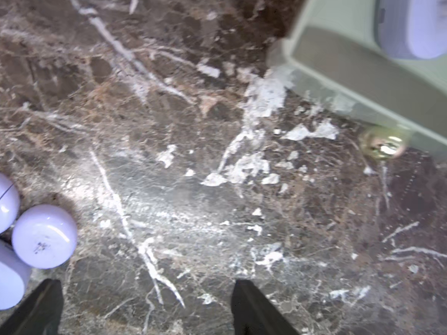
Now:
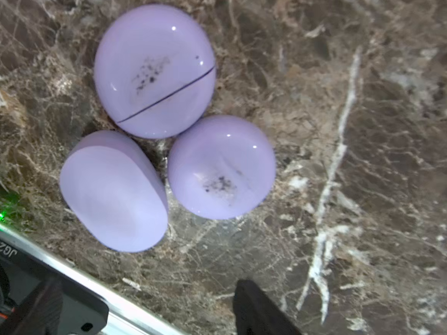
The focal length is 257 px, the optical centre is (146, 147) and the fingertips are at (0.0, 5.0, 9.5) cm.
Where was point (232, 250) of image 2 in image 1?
[94, 280]
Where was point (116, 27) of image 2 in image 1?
out of view
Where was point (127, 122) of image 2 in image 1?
out of view
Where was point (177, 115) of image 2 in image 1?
out of view
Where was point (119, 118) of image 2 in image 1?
out of view
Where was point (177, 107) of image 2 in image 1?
out of view
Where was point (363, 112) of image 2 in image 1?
[114, 175]
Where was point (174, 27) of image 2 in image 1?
out of view
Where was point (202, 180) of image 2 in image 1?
[30, 248]
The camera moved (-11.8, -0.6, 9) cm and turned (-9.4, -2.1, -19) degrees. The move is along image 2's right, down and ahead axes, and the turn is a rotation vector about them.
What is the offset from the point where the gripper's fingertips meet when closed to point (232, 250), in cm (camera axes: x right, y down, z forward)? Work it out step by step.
Match in image 1: (94, 280)
Lens distortion: small
With the camera's turn undone = (94, 280) rotated by (9.4, 2.1, 19) degrees = (75, 210)
Shift in x = 75 - 232 = -157 px
Pixels from centre = 75 - 146 = -71 px
Depth = (focal length · move right - pixels from centre · move ahead) / shift = (257 · (-11.8) - (-71) · 9) / (-157) = (-3032.6 - (-639)) / (-157) = -2393.6 / (-157) = 15.2 cm
Right of the camera ≈ 5.1 cm
Down from the camera ≈ 5.7 cm
Offset = (right, down, depth) - fingertips = (5.1, 5.7, 15.2) - (0.0, 5.0, 9.5) = (5.1, 0.7, 5.7) cm
Is that point where the fingertips would close? no
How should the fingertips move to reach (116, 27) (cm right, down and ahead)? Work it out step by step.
Match in image 1: out of view, so can't triangulate
Depth by eye ≈ 9.5 cm
Right of the camera ≈ -1.1 cm
Down from the camera ≈ -4.2 cm
Offset = (right, down, depth) - fingertips = (-1.1, -4.2, 9.5) - (0.0, 5.0, 9.5) = (-1.1, -9.2, 0.0) cm
Is that point where the fingertips would close? no
